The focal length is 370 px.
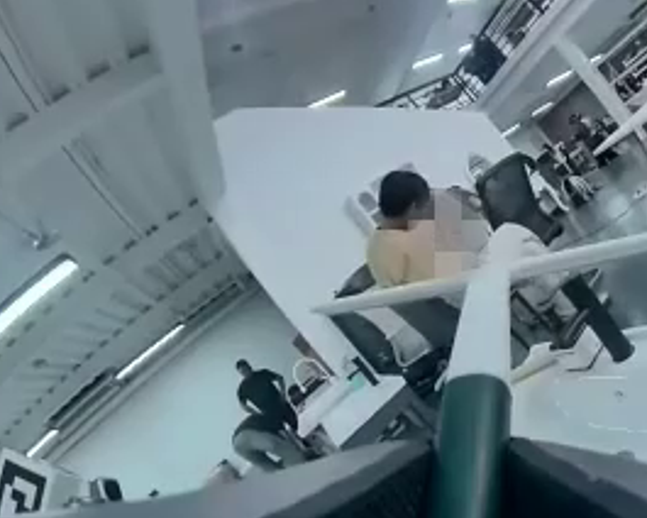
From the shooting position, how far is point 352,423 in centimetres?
155.5

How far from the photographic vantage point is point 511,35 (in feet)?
17.360

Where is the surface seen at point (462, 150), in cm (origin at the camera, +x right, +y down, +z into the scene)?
(171.0, -142.9, 440.0)

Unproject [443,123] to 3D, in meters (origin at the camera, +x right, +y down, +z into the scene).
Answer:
(1.487, -1.826, 4.555)

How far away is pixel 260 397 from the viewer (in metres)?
5.131

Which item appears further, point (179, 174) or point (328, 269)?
point (328, 269)

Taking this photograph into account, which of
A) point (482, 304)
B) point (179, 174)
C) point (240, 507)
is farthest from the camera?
point (179, 174)

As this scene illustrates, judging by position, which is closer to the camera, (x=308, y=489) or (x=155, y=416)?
(x=308, y=489)

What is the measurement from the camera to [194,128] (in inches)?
91.82

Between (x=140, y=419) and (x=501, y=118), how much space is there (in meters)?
7.303

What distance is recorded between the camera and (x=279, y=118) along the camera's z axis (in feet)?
13.713

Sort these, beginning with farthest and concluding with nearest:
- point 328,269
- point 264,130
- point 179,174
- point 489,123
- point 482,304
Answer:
point 489,123 > point 264,130 > point 328,269 > point 179,174 > point 482,304

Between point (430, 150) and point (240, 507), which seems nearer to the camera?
point (240, 507)

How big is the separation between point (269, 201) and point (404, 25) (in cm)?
507.1

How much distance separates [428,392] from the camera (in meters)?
2.456

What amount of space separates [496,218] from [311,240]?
6.766 feet

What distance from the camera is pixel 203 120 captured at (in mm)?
2322

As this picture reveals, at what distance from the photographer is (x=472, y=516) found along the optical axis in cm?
8.0

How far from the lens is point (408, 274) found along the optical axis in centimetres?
141.2

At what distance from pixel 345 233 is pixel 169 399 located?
3292 mm

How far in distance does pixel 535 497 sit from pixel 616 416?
1.731ft

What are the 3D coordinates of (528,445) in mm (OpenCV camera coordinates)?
(52, 52, 82)

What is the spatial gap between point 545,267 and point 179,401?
17.966ft
